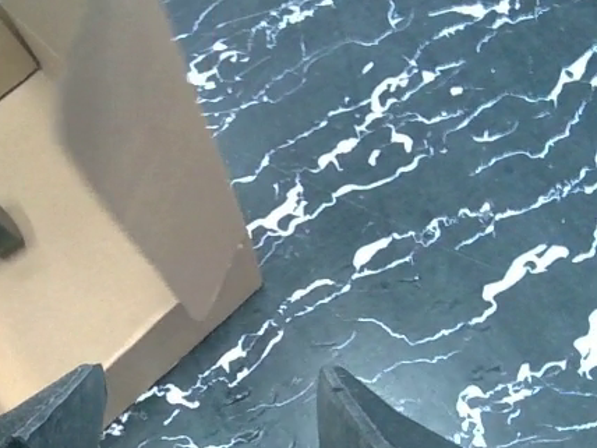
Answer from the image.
Find: distance between gripper tips and the box at (108, 265). (Unit: centimeters) Digits only. 25.3
